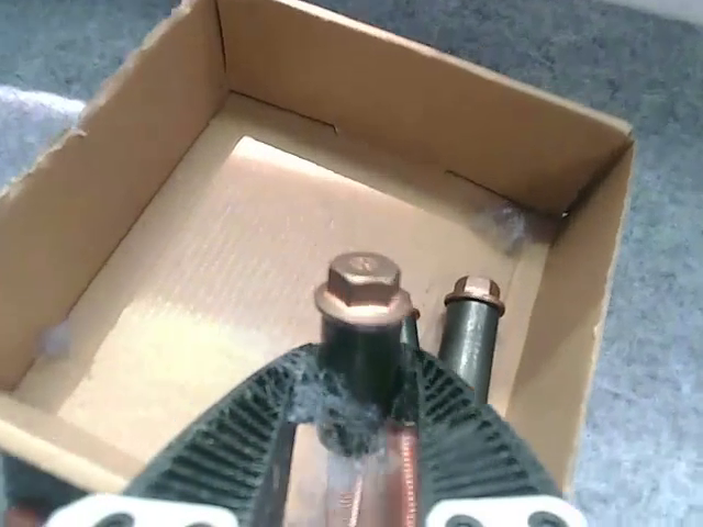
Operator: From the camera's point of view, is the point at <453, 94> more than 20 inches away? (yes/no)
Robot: No.
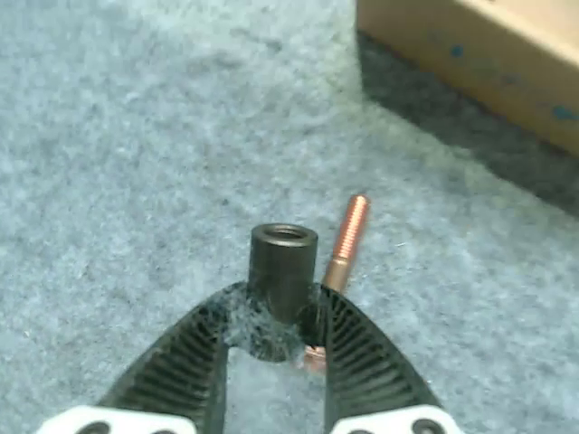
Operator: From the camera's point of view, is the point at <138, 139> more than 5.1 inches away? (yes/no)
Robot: Yes.
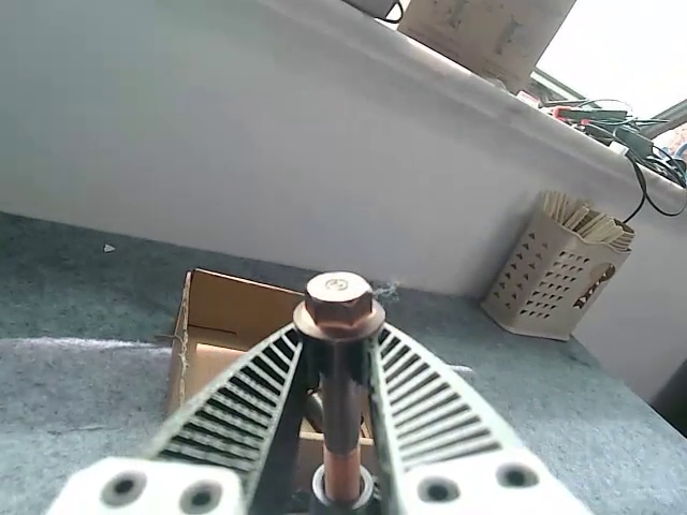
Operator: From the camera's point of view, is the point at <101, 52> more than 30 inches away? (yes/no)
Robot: No.
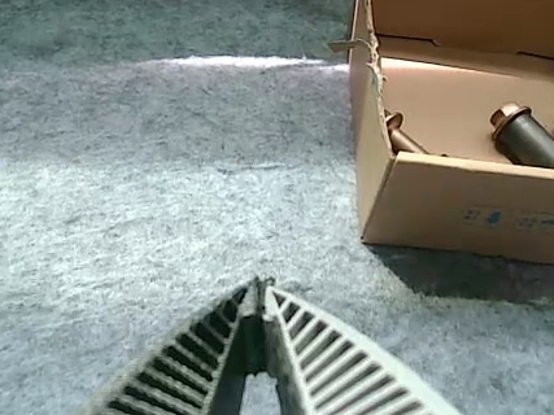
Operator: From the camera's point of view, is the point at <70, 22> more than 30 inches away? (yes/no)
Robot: No.
